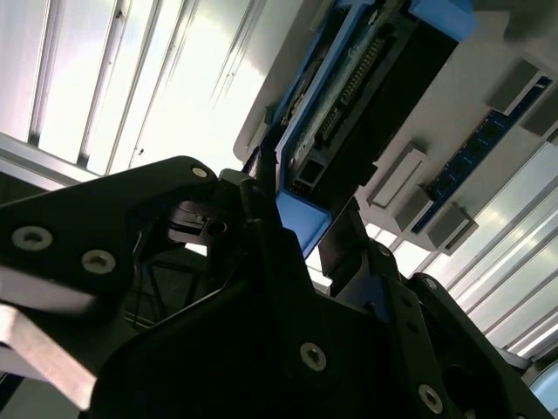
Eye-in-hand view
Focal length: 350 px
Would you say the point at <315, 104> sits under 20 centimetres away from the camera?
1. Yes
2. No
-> 1. Yes
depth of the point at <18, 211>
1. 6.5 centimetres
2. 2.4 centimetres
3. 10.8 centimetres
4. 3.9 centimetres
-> 1. 6.5 centimetres
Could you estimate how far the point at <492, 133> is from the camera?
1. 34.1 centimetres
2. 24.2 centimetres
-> 2. 24.2 centimetres
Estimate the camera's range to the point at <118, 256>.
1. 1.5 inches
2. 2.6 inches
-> 2. 2.6 inches
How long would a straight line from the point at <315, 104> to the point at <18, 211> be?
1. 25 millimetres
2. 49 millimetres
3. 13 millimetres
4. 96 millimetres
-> 4. 96 millimetres
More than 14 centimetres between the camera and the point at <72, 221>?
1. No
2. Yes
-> 1. No
